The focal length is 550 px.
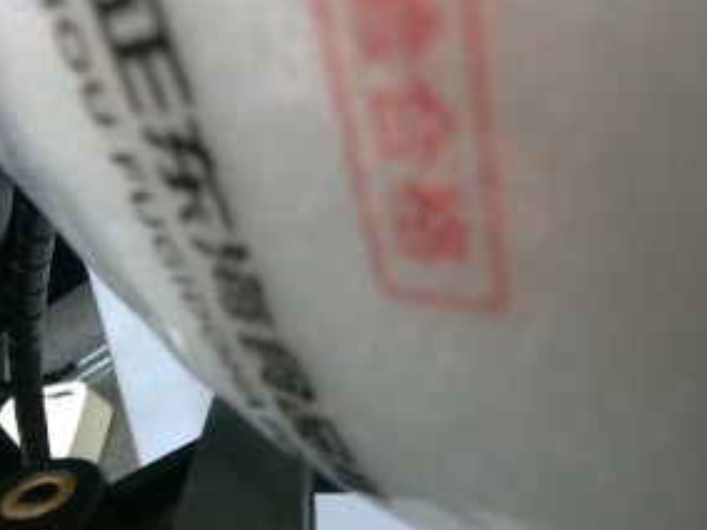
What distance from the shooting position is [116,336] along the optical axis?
27.0cm

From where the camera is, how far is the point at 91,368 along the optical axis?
1.199m

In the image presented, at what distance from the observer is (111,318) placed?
0.279 meters

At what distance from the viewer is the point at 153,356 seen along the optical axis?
0.253 m

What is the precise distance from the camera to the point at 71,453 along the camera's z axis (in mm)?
996

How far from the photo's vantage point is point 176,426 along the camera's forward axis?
0.224 meters

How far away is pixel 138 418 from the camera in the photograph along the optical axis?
23.4cm

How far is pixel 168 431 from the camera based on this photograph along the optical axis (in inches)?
8.82

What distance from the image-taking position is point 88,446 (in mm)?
1040
